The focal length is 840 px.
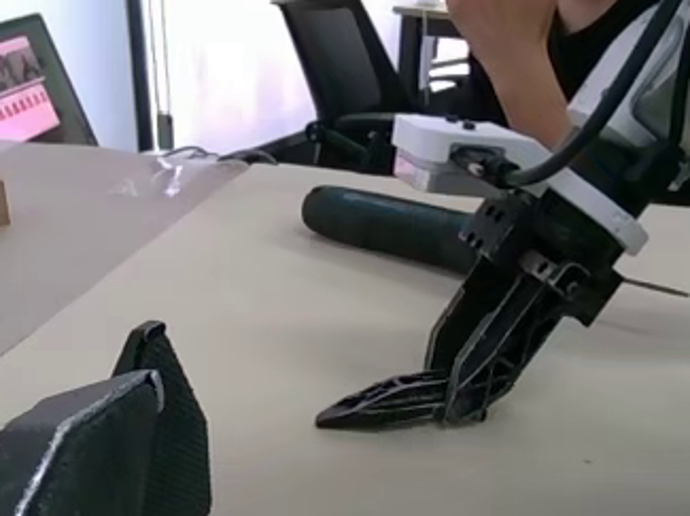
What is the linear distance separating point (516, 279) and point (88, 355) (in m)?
0.22

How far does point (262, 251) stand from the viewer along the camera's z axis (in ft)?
1.88

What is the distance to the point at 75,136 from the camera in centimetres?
117.0

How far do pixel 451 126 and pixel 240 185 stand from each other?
1.296ft

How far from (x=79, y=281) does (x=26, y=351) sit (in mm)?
90

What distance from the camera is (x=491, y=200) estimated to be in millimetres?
364

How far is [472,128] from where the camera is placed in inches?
13.29

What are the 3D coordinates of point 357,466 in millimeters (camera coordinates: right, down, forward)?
(5, 84, 342)

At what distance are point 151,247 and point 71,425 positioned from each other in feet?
1.67

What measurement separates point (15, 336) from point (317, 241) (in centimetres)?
22.0

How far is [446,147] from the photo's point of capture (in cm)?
32.8

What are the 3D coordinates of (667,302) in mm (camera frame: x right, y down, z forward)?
(198, 27, 517)

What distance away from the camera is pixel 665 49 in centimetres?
33.9

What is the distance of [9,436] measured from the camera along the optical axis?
0.07 m

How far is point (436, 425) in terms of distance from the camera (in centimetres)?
37.2

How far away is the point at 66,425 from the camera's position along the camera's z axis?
0.08m

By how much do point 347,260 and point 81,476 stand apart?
1.611 ft

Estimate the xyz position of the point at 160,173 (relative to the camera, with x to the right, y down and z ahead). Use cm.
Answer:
(-15.5, -7.1, 73.2)
